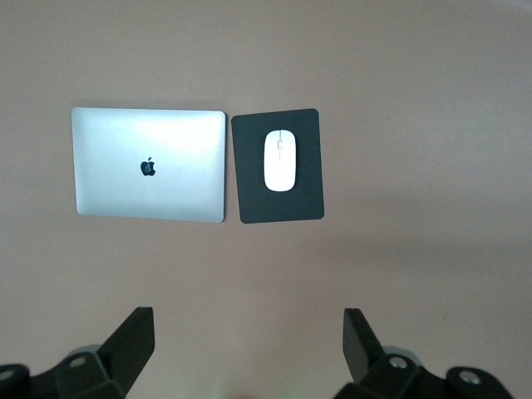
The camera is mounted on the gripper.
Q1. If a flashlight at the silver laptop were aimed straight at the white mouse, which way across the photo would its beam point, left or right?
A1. Right

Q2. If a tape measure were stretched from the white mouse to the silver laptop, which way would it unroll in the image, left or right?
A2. Left

